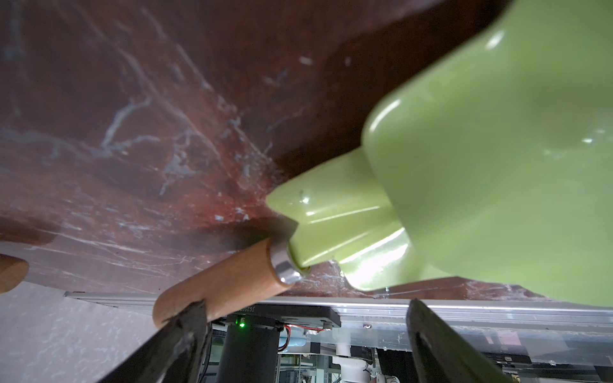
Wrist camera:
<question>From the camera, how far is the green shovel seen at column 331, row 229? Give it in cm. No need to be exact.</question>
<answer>It's about 8cm away.</answer>
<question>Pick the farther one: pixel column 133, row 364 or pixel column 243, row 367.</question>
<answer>Probably pixel column 243, row 367.</answer>
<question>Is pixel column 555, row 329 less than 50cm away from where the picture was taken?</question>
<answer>Yes.</answer>
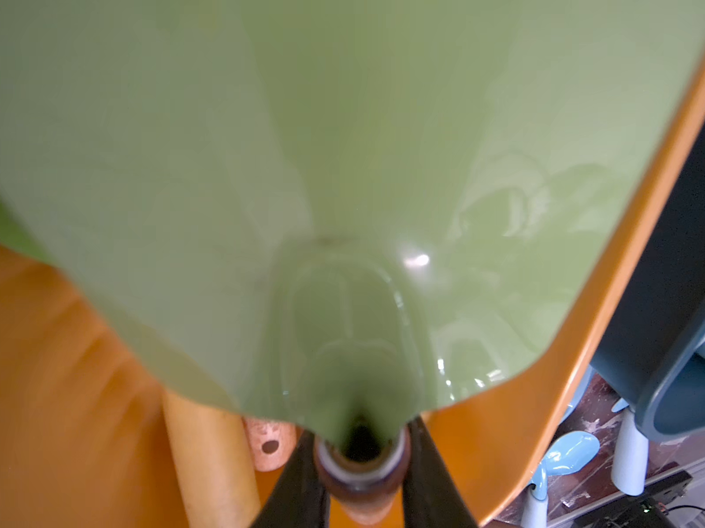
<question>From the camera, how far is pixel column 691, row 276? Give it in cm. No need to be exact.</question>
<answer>It's about 10cm away.</answer>
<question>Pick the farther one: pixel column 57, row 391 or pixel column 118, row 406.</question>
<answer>Probably pixel column 118, row 406.</answer>
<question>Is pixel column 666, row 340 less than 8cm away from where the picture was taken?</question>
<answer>No.</answer>
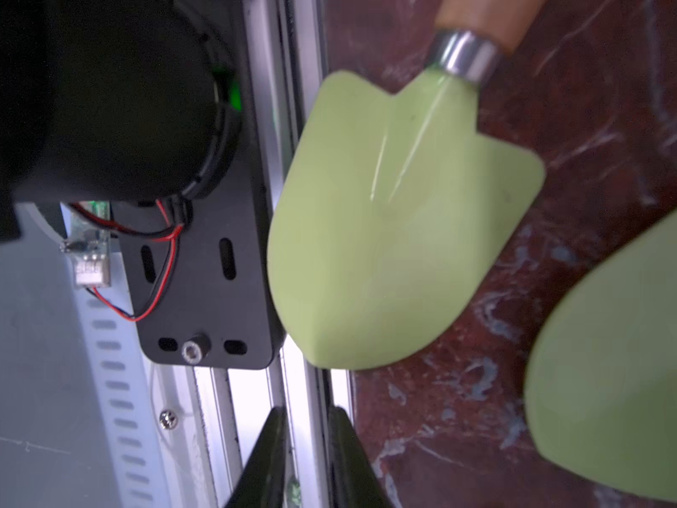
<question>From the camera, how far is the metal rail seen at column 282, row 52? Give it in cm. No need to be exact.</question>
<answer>It's about 10cm away.</answer>
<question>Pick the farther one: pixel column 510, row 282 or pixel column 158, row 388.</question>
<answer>Probably pixel column 158, row 388.</answer>
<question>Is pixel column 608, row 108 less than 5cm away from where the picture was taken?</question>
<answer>No.</answer>
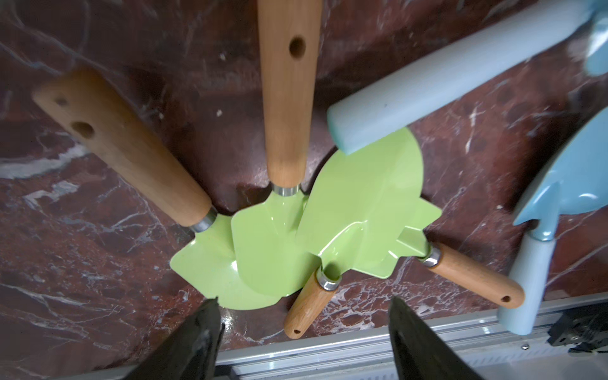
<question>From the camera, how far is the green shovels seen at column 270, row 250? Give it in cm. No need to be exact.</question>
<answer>It's about 16cm away.</answer>
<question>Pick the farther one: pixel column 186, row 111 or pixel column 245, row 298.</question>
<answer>Probably pixel column 245, row 298.</answer>
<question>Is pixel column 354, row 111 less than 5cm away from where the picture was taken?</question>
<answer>No.</answer>
